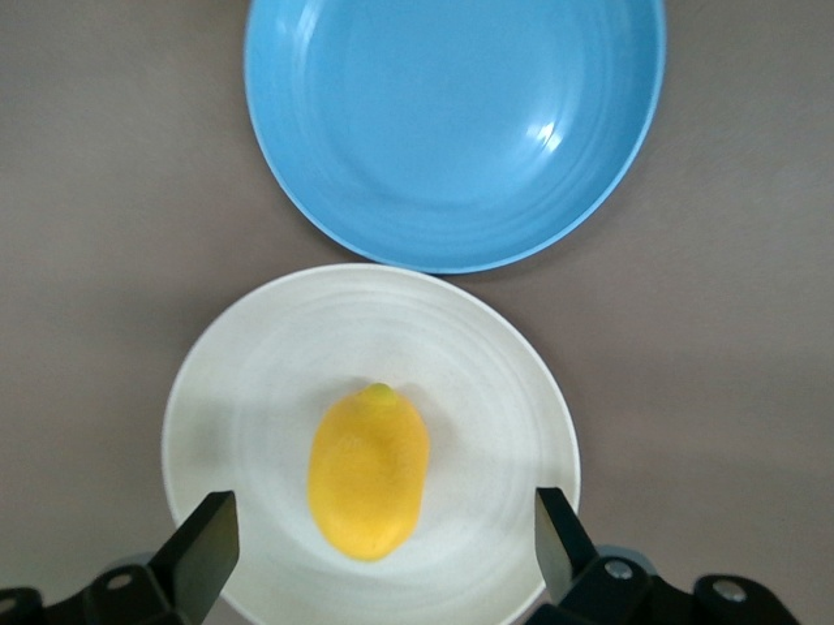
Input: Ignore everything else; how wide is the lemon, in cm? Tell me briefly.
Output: Just about 5.7 centimetres.
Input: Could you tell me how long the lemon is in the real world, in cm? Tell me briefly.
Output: close to 8.3 centimetres
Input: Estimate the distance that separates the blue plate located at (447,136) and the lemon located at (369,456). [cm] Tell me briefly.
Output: About 16.5 centimetres.
